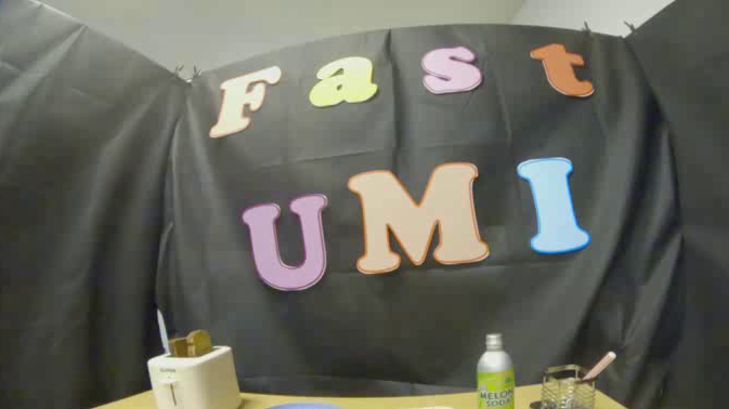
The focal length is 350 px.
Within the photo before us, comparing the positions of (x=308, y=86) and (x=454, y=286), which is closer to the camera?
(x=454, y=286)

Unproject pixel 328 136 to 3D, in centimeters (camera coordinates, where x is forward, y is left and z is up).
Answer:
(115.1, 11.9, 25.8)

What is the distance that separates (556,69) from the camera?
1018mm

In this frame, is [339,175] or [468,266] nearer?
[468,266]

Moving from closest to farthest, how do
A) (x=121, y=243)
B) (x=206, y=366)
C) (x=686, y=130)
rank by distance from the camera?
(x=206, y=366) → (x=686, y=130) → (x=121, y=243)

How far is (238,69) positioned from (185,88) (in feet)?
0.95

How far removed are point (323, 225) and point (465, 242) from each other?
16.37 inches

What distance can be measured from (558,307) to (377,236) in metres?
0.54

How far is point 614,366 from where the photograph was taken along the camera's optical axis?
0.66 metres

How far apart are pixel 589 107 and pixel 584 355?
86.7 centimetres

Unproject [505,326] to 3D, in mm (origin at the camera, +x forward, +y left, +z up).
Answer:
(830, -371, -358)

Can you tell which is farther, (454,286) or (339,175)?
(339,175)

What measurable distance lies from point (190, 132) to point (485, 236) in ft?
3.99

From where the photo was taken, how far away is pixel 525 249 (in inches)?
34.26

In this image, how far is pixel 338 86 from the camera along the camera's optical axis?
1218 millimetres

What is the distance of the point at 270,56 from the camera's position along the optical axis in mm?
1387

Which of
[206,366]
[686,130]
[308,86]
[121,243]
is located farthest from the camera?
[308,86]

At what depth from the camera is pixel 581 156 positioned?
2.946 feet

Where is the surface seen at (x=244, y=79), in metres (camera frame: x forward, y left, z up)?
(1.377, 0.514, 0.634)

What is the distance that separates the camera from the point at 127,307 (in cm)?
95.7

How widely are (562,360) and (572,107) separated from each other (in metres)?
0.87

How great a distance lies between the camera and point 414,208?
98.9 centimetres

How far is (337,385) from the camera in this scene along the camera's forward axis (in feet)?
3.02
